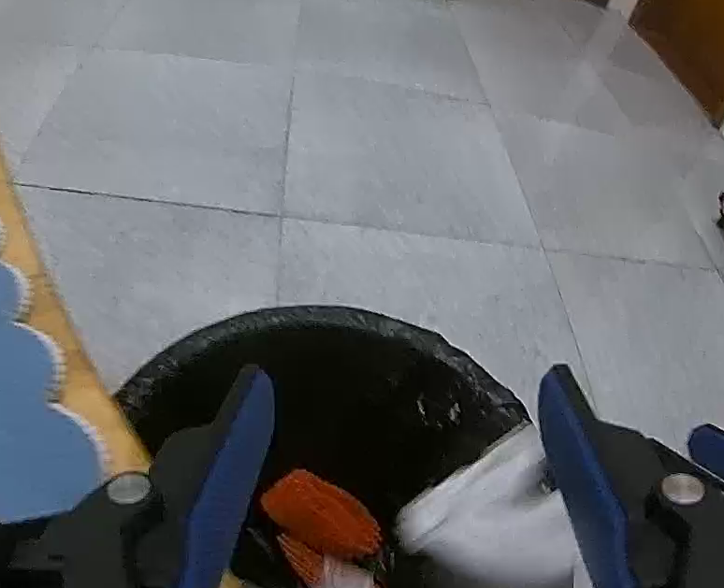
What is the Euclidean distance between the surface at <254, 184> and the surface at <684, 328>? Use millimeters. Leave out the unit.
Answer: 857
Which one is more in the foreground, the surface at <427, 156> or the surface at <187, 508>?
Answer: surface at <187, 508>
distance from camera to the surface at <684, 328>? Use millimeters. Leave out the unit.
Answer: 999
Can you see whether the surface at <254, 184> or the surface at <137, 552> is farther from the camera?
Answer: surface at <254, 184>
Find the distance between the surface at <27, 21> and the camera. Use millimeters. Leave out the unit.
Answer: 1161
